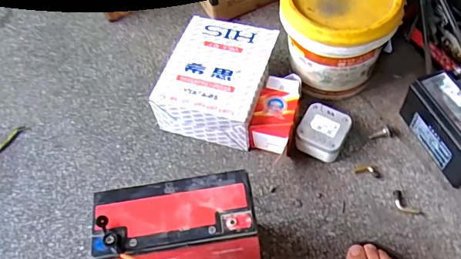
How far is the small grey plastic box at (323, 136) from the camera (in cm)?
67.9
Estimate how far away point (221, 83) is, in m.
0.674
